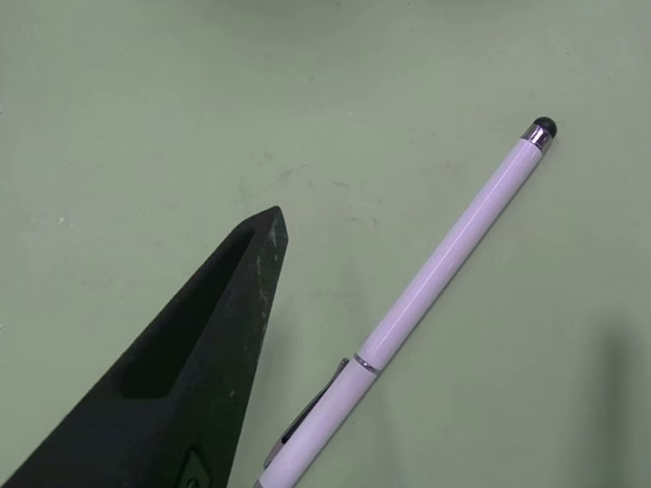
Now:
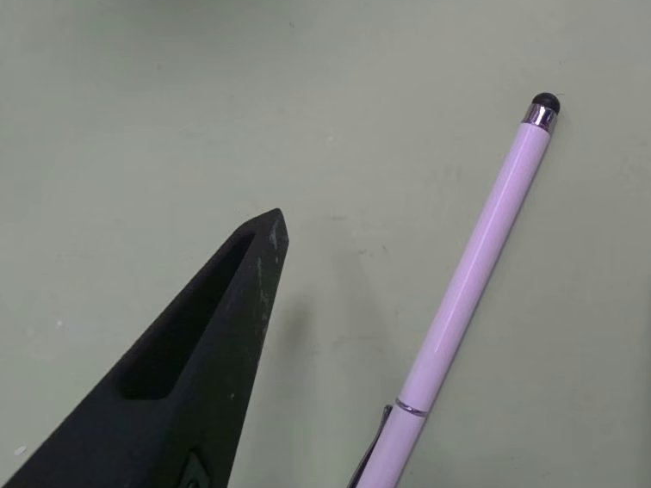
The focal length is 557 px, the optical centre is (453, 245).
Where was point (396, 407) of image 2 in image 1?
[353, 361]
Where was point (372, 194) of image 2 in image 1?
[376, 170]
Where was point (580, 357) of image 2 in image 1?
[526, 353]
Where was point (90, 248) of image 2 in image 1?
[109, 160]
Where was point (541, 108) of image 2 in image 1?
[540, 129]
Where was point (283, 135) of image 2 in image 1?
[309, 101]
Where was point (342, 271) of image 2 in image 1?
[333, 232]
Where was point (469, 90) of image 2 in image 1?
[482, 100]
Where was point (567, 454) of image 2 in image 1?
[496, 435]
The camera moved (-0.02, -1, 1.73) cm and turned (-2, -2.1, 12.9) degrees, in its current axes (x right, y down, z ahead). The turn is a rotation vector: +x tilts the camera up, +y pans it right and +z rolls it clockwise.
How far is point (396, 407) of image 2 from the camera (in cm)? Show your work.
Same point in image 1: (353, 361)
Lens distortion: small
Without the rotation = (353, 361) rotated by (2, 2.1, -12.9) degrees = (400, 357)
Shift in y = 357 − 407 = -50 px
Pixels from centre = 357 − 245 = 112 px
Depth = (focal length × move down − pixels from centre × move ahead) ÷ shift = (557 × (-1) − 112 × 1.73) ÷ (-50) = (-557 − 193.76) ÷ (-50) = -750.76 ÷ (-50) = 15.0 cm
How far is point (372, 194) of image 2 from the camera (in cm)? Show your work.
Same point in image 1: (376, 170)
Lens distortion: small
Without the rotation = (376, 170) rotated by (2, 2.1, -12.9) degrees = (379, 168)
Shift in y = 168 − 194 = -26 px
Pixels from centre = 168 − 245 = -77 px
Depth = (focal length × move down − pixels from centre × move ahead) ÷ shift = (557 × (-1) − (-77) × 1.73) ÷ (-26) = (-557 − (-133.21)) ÷ (-26) = -423.79 ÷ (-26) = 16.3 cm
